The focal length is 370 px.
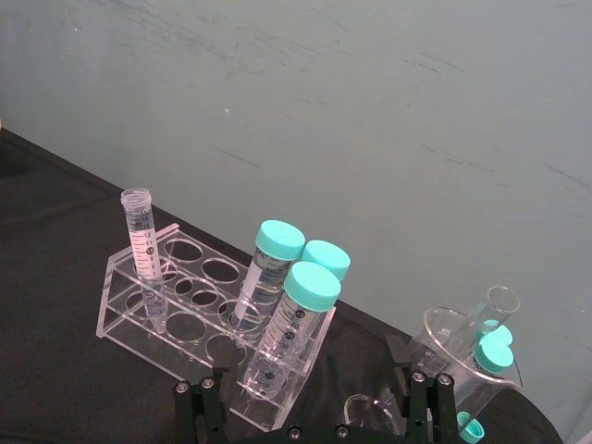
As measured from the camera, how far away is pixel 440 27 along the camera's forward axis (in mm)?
593

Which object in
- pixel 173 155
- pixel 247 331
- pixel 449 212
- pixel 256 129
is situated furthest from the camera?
pixel 173 155

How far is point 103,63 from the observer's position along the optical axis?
796 millimetres

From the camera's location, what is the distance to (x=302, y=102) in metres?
0.71

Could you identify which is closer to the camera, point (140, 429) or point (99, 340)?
point (140, 429)

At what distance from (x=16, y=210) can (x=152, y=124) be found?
19.62 inches

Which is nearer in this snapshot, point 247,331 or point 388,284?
point 247,331

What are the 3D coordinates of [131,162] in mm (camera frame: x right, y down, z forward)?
(-391, -146, 874)

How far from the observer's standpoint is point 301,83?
2.290 feet

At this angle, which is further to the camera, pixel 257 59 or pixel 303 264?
pixel 257 59

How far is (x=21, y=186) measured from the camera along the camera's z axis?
0.41m

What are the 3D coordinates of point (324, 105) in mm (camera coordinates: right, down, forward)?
(57, -224, 699)

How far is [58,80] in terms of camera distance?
0.84 meters

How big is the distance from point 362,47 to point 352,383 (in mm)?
559

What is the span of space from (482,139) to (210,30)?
21.68 inches

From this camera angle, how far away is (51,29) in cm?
79.9

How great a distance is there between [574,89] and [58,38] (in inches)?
39.84

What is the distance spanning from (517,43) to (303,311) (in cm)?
59.3

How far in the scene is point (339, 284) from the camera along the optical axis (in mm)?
229

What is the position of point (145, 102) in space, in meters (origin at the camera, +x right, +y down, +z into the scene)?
(-0.330, -0.268, 0.805)

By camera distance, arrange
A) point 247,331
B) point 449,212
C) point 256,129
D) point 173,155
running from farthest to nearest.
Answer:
point 173,155, point 256,129, point 449,212, point 247,331

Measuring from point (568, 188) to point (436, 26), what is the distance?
1.158 ft

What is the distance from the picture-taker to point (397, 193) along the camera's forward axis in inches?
28.09
